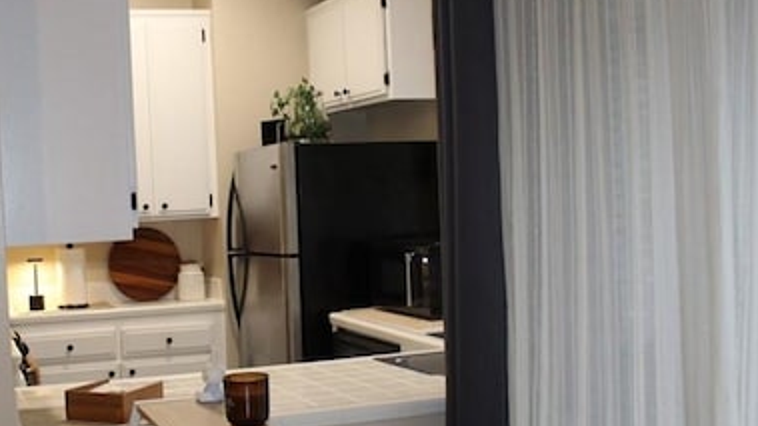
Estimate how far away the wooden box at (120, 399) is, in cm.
226.0
